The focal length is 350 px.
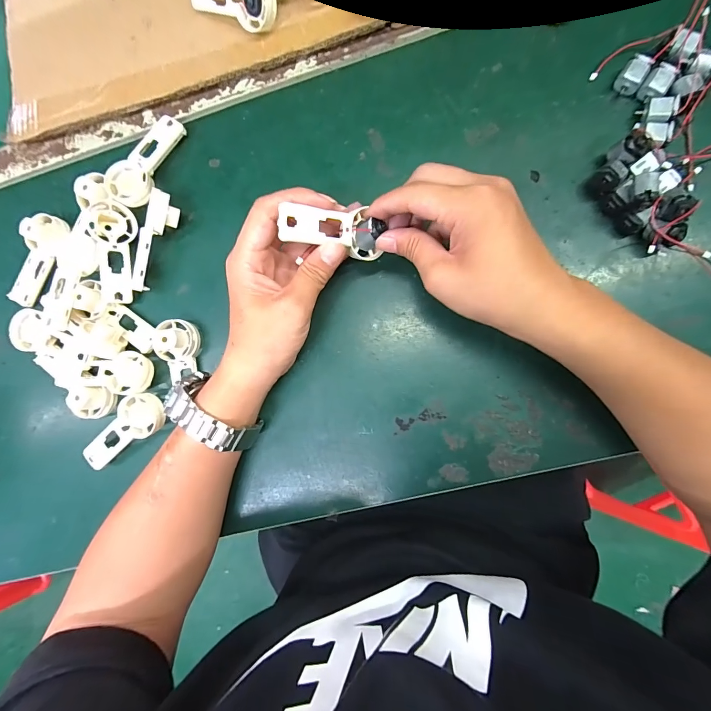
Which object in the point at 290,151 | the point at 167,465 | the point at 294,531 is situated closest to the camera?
the point at 167,465

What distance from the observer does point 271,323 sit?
245 mm

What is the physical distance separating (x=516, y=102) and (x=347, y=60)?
0.158 metres

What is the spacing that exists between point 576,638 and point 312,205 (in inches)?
12.85

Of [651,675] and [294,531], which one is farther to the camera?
[294,531]

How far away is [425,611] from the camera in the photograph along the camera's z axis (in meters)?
0.263

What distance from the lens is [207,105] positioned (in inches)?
13.51

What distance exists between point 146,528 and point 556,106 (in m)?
0.479

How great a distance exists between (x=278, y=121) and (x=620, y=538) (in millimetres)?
1143

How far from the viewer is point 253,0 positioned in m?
0.307

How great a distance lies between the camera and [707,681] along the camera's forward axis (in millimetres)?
174

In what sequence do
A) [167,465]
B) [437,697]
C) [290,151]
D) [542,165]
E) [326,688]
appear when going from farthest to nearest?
[290,151] > [542,165] > [167,465] > [326,688] > [437,697]

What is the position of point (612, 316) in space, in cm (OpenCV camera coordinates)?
(15.9, -2.4, 21.7)

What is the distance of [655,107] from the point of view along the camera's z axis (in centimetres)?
27.7

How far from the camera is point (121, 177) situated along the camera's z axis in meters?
0.331

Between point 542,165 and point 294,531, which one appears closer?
point 542,165

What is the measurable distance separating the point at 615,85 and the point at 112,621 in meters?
0.576

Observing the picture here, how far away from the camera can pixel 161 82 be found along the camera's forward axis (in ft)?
1.119

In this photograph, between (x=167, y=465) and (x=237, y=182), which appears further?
(x=237, y=182)

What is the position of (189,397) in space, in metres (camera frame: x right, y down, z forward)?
(-0.132, 0.033, 0.278)

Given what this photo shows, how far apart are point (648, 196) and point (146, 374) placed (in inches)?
17.04

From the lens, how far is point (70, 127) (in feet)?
1.164

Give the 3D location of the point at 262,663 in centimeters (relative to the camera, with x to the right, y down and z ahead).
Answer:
(-6.2, 20.6, 23.4)
